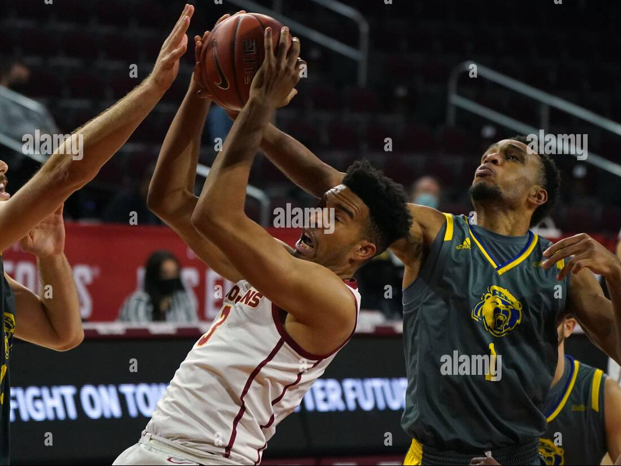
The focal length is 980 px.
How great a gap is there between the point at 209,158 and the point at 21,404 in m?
5.45

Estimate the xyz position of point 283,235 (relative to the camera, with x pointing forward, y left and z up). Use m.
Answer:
(8.58, 0.23, -0.02)

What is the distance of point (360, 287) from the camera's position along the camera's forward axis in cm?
882

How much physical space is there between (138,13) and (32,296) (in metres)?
9.67

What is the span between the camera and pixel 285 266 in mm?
3147

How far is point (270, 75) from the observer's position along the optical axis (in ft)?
10.5

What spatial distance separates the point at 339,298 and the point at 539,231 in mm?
5868

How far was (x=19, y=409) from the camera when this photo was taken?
5664 millimetres

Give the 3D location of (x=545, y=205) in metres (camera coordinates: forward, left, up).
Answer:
(4.15, -0.99, 0.12)

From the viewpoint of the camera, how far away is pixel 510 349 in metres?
3.78

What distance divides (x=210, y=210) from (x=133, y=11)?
1039cm

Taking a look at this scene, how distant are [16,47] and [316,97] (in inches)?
148

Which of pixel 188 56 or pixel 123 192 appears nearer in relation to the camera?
pixel 123 192

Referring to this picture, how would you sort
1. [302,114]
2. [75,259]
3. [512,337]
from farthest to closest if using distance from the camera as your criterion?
[302,114], [75,259], [512,337]

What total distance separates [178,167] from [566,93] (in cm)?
1151

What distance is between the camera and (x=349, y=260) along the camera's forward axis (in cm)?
352

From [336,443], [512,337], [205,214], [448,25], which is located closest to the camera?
[205,214]

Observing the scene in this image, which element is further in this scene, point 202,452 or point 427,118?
point 427,118

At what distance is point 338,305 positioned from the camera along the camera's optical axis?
323 cm

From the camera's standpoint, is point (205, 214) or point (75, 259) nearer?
point (205, 214)

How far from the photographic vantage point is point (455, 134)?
1301cm

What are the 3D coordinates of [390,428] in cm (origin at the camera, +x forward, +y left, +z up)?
(649, -53, -129)

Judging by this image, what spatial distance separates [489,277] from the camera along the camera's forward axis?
384 cm
